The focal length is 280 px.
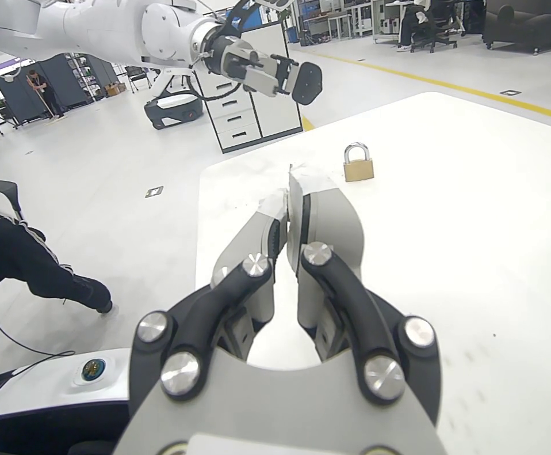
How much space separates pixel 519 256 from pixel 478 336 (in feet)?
0.348

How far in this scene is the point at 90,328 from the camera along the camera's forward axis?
1136 mm

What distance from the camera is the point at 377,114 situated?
60.3 cm

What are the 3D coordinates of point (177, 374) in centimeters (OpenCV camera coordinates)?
(-2.2, 3.3, 6.4)

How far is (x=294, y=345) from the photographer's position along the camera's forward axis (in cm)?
26.6

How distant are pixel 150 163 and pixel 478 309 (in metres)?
2.621

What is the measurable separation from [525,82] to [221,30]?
3.208m

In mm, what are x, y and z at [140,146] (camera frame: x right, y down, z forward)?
(-1435, -853, 2799)

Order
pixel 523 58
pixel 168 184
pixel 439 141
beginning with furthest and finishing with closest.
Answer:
pixel 523 58, pixel 168 184, pixel 439 141

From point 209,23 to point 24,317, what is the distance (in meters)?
1.559

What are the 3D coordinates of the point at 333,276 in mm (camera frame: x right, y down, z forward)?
(18, 15, 85)

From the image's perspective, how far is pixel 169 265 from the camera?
4.465 feet

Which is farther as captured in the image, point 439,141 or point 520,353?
point 439,141

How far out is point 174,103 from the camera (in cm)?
291.1

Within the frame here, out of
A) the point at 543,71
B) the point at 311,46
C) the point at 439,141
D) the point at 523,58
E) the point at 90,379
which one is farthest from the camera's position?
the point at 311,46

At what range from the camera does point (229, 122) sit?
6.946 feet

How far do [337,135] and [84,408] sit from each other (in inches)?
29.20

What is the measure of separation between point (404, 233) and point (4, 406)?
0.820m

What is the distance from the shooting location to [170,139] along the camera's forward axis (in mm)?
2846

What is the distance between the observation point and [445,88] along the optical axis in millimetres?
2499

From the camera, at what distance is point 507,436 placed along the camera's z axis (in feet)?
0.577

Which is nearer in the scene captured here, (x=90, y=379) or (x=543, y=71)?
(x=90, y=379)

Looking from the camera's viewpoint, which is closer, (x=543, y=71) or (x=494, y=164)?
(x=494, y=164)
